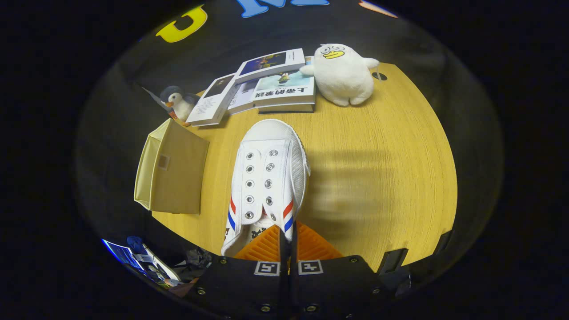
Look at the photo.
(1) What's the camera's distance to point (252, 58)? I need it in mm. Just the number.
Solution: 513
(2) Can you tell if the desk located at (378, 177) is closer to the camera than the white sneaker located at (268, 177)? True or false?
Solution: false
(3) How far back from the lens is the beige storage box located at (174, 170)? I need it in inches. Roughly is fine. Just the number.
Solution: 12
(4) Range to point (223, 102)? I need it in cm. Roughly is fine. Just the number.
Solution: 41
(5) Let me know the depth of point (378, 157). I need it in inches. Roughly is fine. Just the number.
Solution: 11
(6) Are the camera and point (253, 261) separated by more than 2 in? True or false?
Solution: true
